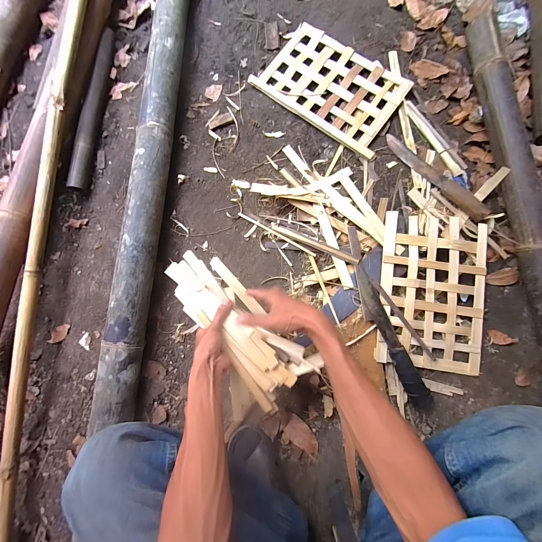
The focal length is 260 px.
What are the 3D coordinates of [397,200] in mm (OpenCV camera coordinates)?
(314, -174, 643)

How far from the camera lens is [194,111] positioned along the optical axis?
73.9 cm

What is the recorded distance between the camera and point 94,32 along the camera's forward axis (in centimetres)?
73.1

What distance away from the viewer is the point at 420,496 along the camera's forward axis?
0.269 meters

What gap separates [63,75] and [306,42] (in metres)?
0.635

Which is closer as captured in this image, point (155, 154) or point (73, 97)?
point (155, 154)

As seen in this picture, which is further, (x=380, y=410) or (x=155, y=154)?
(x=155, y=154)

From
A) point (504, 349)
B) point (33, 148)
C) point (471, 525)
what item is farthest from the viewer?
point (33, 148)

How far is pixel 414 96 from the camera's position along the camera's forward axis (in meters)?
0.674

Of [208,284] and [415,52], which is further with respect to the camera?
[415,52]

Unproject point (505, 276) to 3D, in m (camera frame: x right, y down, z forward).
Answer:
(0.540, 0.013, 0.598)

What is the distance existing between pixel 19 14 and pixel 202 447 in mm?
1234

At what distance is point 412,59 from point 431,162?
291 mm

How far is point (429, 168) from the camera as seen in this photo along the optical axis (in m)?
0.639

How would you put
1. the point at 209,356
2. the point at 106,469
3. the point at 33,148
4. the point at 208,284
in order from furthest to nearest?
the point at 33,148
the point at 208,284
the point at 209,356
the point at 106,469

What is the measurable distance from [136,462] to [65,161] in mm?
788

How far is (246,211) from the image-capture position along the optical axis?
0.690m

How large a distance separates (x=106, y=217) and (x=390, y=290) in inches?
30.19

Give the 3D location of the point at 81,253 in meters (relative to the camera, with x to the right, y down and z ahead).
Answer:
(-0.519, -0.047, 0.711)

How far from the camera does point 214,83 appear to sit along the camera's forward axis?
745mm

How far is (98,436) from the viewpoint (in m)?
0.339

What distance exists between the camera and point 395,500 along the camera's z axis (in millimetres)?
283

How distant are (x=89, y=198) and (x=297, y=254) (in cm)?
60.1
